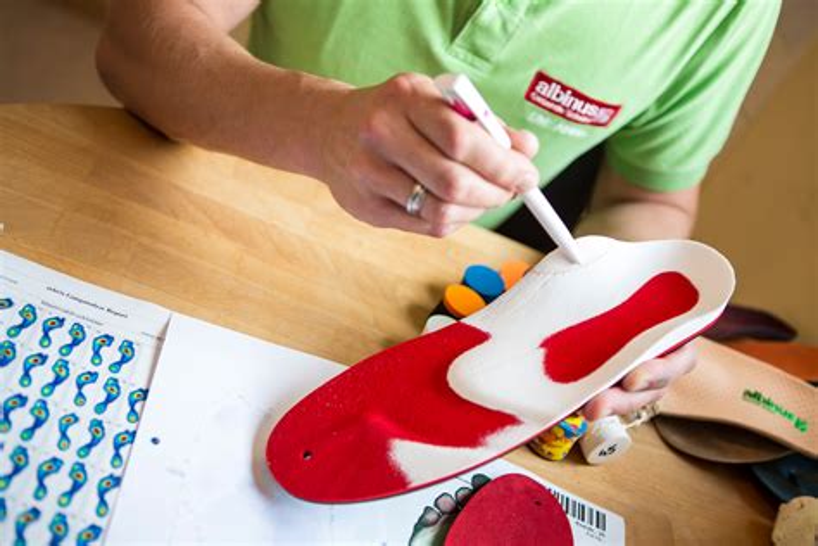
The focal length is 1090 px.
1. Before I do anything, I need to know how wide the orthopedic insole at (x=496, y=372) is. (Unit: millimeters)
Best guess: 80 millimeters.
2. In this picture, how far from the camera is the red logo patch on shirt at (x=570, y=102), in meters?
The red logo patch on shirt at (x=570, y=102) sits about 0.802 meters away.
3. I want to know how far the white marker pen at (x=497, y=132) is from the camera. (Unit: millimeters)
I'd say 575 millimeters.
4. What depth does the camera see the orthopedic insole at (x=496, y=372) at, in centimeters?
63.5 centimeters or so.
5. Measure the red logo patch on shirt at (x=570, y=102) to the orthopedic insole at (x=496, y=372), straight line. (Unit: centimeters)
I get 25.8 centimeters.
